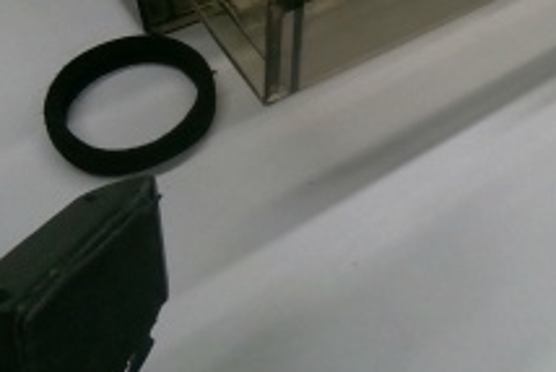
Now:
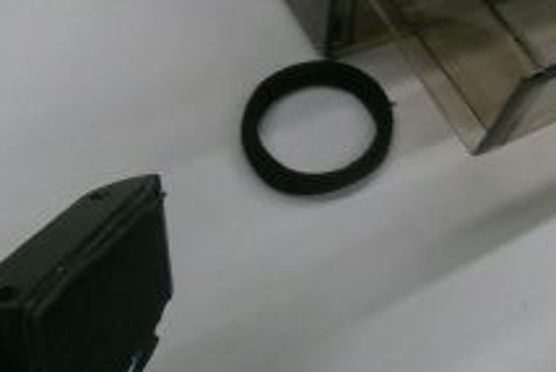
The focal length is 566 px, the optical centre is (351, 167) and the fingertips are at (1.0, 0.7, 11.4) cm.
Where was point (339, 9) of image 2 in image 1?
out of view
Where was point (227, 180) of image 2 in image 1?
[32, 169]
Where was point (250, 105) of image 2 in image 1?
[54, 89]
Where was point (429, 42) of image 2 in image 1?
[226, 3]
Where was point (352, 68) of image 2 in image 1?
[172, 41]
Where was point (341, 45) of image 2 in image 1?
[163, 20]
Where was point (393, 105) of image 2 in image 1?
[214, 73]
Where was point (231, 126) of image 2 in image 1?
[38, 112]
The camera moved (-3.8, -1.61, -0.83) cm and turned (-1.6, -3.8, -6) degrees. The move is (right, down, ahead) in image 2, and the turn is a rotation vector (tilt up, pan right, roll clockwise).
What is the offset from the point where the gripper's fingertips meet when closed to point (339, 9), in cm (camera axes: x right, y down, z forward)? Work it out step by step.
Same point in image 1: out of view, so can't triangulate
Depth ≈ 16.8 cm
Right of the camera = (x - centre x) * depth / focal length = (339 - 351) * 16.8 / 566 = -0.4 cm
Down from the camera = (y - centre y) * depth / focal length = (9 - 167) * 16.8 / 566 = -4.7 cm
Offset = (right, down, depth) - fingertips = (-0.4, -4.7, 16.8) - (1.0, 0.7, 11.4) = (-1.4, -5.4, 5.4) cm
Between the fingers? no
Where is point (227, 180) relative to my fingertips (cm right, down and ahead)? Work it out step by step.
Same point in image 1: (32, 169)
Lens distortion: small
Corrected for the turn = (32, 169) rotated by (1.6, 3.8, 6) degrees = (82, 123)
Shift in x = 82 - 227 = -145 px
Pixels from centre = 82 - 351 = -269 px
Depth = (focal length * move right - pixels from centre * move ahead) / shift = (566 * (-3.8) - (-269) * (-0.83)) / (-145) = (-2150.8 - 223.27) / (-145) = -2374.07 / (-145) = 16.4 cm
Right of the camera = (x - centre x) * depth / focal length = (227 - 351) * 16.4 / 566 = -3.6 cm
Down from the camera = (y - centre y) * depth / focal length = (180 - 167) * 16.4 / 566 = 0.4 cm
Offset = (right, down, depth) - fingertips = (-3.6, 0.4, 16.4) - (1.0, 0.7, 11.4) = (-4.6, -0.3, 5.0) cm
Between the fingers? no
